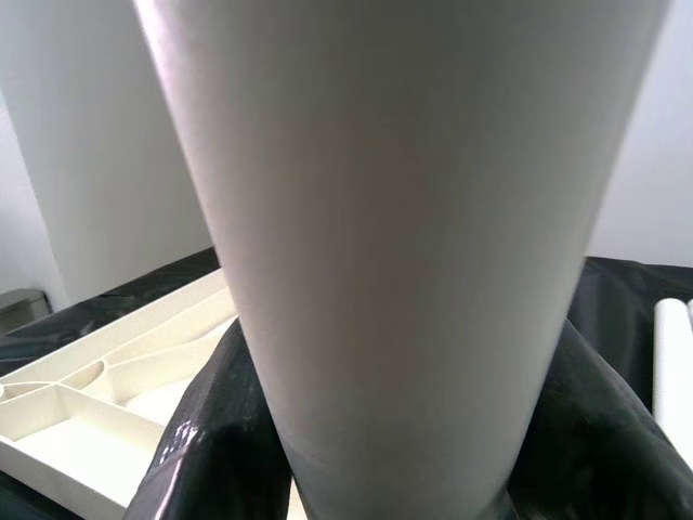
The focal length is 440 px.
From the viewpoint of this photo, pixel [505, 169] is 44 millimeters away.
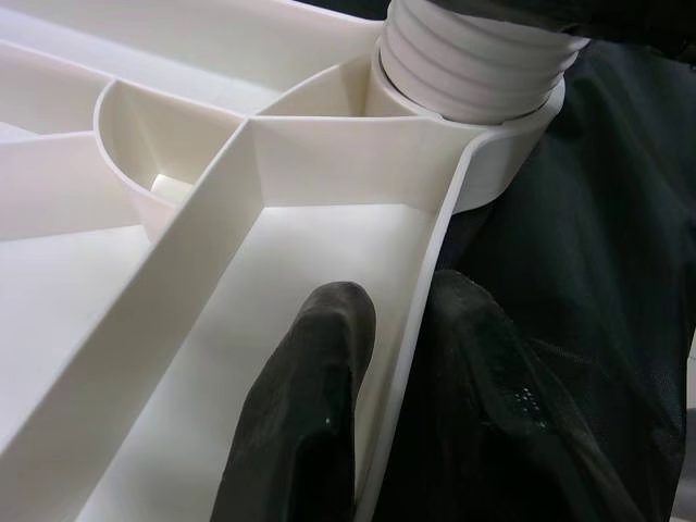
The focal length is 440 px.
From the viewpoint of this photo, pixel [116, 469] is 106 millimeters away.
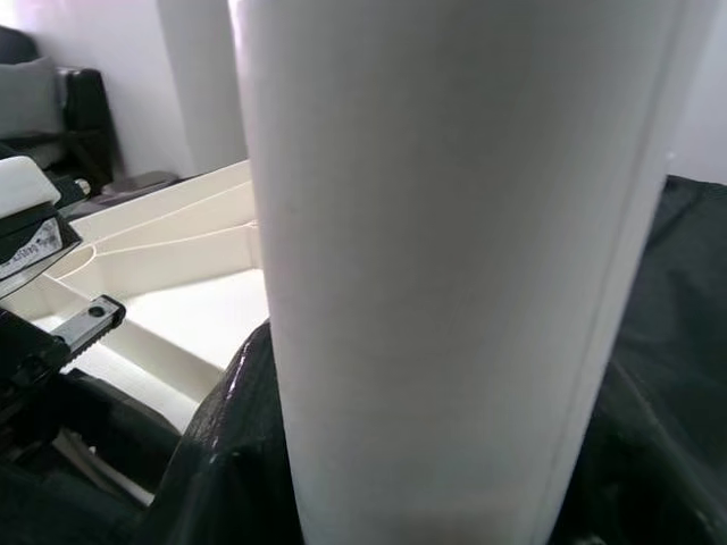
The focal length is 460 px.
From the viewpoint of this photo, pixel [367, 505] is 55 millimeters away.
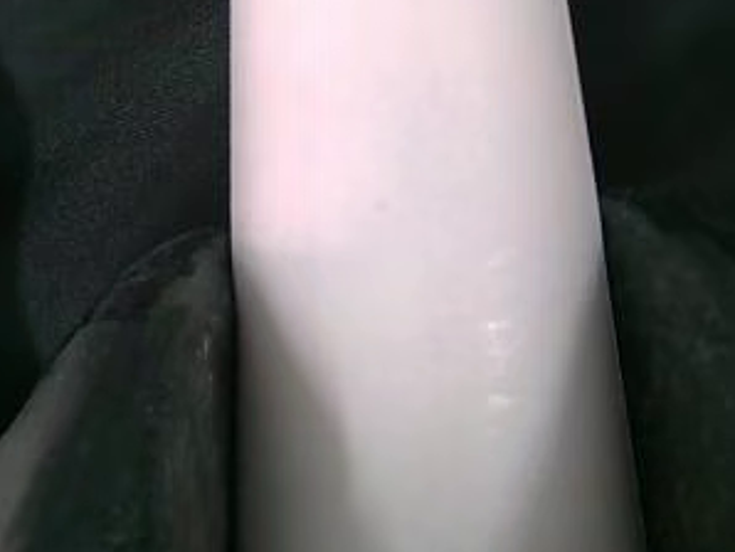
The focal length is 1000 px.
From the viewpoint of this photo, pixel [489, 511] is 74 millimeters away.
